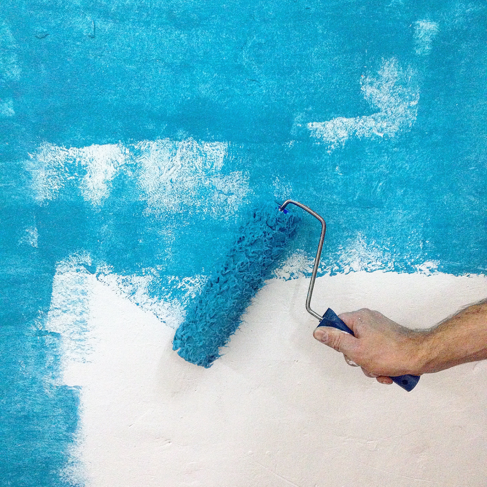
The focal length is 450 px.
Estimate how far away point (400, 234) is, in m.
0.611
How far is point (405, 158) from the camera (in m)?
0.605
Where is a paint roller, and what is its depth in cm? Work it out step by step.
Location: (246, 283)
Opposite edges: (174, 349), (324, 221)
Span in the image = sqrt((324 - 174)^2 + (349 - 221)^2) = 197 px
True span: about 25.6 cm
Depth = focal length * true span / span in the image = 450 * 25.6 / 197 = 58.5 cm
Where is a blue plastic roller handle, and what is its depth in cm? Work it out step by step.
Location: (340, 325)
Opposite edges: (325, 313), (413, 387)
Span in the image = sqrt((413 - 325)^2 + (387 - 313)^2) = 115 px
True span: about 14.5 cm
Depth = focal length * true span / span in the image = 450 * 14.5 / 115 = 56.7 cm
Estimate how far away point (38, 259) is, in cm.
62.0
